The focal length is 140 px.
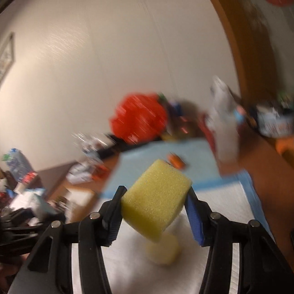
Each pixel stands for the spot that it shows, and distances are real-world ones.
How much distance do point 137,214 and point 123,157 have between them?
0.554m

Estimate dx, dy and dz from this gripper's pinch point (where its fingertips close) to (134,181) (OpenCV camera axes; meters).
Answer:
(-0.054, 0.078, 0.345)

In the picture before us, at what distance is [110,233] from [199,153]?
476 millimetres

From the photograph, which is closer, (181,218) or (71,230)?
(71,230)

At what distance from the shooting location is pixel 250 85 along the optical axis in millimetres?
534

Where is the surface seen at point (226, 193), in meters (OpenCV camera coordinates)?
(0.199, 0.116, 0.295)

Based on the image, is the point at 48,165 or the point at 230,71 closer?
the point at 230,71

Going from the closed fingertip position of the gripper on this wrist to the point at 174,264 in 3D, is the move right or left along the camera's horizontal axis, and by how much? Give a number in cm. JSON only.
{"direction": "right", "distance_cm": 3.9}

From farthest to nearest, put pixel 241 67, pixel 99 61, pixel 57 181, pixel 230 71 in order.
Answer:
1. pixel 57 181
2. pixel 99 61
3. pixel 230 71
4. pixel 241 67

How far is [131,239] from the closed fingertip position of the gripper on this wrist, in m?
0.229

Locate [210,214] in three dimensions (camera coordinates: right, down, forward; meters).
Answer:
(0.040, 0.043, 0.075)

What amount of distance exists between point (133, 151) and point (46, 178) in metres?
0.907

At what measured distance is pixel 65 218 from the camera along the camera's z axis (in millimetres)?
155

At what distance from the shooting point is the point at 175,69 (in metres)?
0.678

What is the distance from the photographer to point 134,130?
2.107ft

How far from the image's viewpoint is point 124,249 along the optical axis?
0.250 meters

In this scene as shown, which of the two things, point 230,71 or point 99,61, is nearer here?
point 230,71

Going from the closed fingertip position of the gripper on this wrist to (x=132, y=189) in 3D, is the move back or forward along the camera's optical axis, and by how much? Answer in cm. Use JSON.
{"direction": "back", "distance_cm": 2.1}

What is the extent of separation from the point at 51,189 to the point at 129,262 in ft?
2.703

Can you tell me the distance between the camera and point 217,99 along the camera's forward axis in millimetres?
458

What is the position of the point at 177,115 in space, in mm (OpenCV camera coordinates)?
(158, -166, 706)

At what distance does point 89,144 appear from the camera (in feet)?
2.401

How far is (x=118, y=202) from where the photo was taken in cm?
9.8

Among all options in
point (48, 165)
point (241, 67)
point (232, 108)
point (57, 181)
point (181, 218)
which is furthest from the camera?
point (48, 165)

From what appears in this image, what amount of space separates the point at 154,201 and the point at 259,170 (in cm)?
38.4

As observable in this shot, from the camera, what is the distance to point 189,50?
0.611 metres

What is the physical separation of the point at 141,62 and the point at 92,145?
540 millimetres
